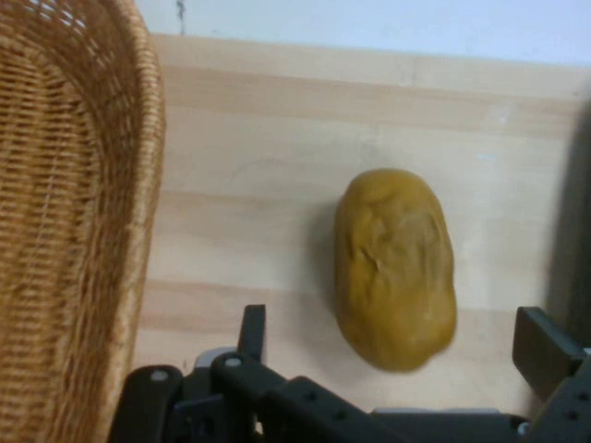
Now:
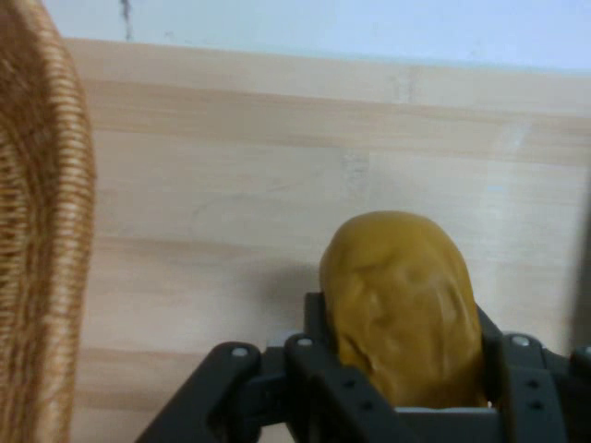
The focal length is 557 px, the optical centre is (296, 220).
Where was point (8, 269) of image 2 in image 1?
[84, 211]
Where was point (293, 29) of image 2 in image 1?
[317, 25]
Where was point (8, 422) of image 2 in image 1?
[83, 331]
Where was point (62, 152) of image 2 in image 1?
[144, 104]
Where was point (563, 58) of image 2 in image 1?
[544, 51]
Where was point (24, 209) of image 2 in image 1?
[98, 164]
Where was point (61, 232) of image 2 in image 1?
[142, 162]
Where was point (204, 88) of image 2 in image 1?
[243, 72]
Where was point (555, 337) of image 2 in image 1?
[533, 279]
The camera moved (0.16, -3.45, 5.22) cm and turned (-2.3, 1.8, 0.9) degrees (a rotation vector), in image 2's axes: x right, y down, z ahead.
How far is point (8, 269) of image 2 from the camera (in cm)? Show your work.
In image 1: (84, 211)
Lens distortion: small
Corrected for the turn = (84, 211) rotated by (2.3, -1.8, -0.9) degrees = (63, 192)
Parallax in y = 192 - 269 = -77 px
Pixels from centre = 192 - 220 = -28 px
Depth = (focal length · move down - pixels from centre · move ahead) / parallax = (557 · (-3.45) - (-28) · 5.22) / (-77) = (-1921.65 - (-146.16)) / (-77) = -1775.49 / (-77) = 23.1 cm
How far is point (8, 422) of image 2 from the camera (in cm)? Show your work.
In image 1: (83, 331)
Lens distortion: small
Corrected for the turn = (83, 331) rotated by (2.3, -1.8, -0.9) degrees = (66, 313)
Parallax in y = 313 - 422 = -109 px
Pixels from centre = 313 - 220 = 93 px
Depth = (focal length · move down - pixels from centre · move ahead) / parallax = (557 · (-3.45) - 93 · 5.22) / (-109) = (-1921.65 - 485.46) / (-109) = -2407.11 / (-109) = 22.1 cm
